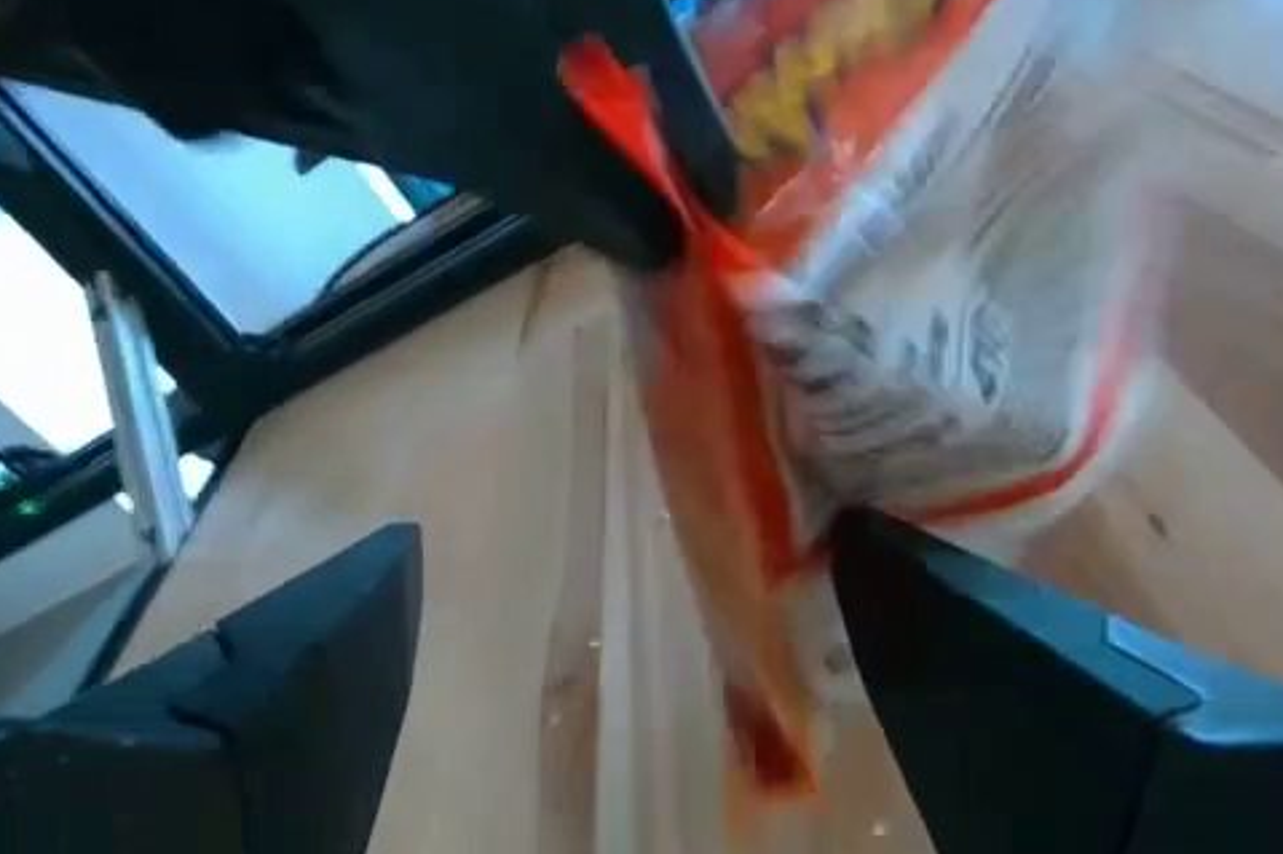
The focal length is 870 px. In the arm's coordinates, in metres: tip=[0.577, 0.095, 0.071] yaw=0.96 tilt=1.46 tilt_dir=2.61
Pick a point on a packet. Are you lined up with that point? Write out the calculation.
Packet: pixel (828, 368)
Where the gripper would land if it went straight down: (862, 842)
Error right in the image ≈ 0.029 m, ignoring height (the point only appears left of the landing spot because of the viewpoint)
Error up in the image ≈ -0.002 m
Image right, in the arm's axes = (cos(yaw), sin(yaw)) = (cos(0.96), sin(0.96)) = (0.574, 0.819)
Image up, in the arm's axes = (-sin(yaw), cos(yaw)) = (-0.819, 0.574)
Move = error right · image right + error up · image up = 0.029 · (0.574, 0.819) + (-0.002) · (-0.819, 0.574) = (0.018, 0.023) m
Target = tip + move = (0.577, 0.095) + (0.018, 0.023) = (0.595, 0.118) m
Distance to move = √(0.018² + 0.023²) = 0.029 m
Lined up (within 0.02 m)? 0.029 ≥ 0.02, so no
